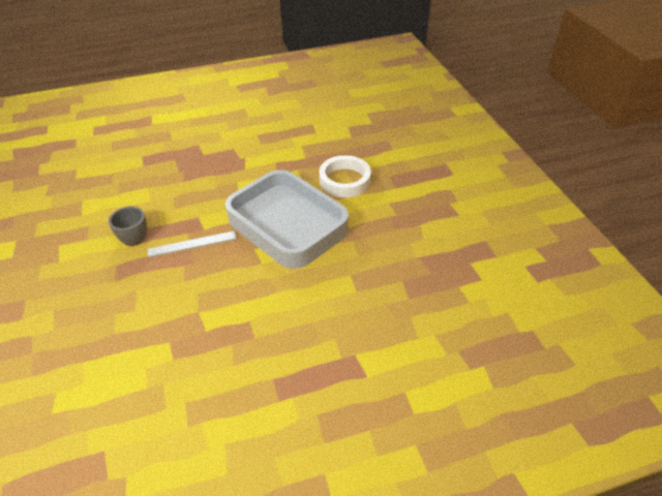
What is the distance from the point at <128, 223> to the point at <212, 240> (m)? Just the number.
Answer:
0.15
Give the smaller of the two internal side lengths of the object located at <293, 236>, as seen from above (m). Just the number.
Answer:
0.13
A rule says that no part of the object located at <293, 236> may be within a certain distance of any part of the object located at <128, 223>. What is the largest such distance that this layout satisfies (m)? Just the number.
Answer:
0.13
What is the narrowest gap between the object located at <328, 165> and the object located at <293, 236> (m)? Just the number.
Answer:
0.04
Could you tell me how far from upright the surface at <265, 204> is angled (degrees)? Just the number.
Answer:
90
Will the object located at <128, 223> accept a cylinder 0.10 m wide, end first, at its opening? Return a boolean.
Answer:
false
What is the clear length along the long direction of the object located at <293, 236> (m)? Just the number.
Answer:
0.18
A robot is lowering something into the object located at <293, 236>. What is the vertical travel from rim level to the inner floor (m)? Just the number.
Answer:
0.03
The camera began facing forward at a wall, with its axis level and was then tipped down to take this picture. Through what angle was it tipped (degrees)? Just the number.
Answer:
46
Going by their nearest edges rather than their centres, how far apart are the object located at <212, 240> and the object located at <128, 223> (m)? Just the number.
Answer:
0.02
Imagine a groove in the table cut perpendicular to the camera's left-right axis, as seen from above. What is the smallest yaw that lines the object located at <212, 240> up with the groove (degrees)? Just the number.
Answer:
74
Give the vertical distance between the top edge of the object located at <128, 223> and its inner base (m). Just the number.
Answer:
0.04
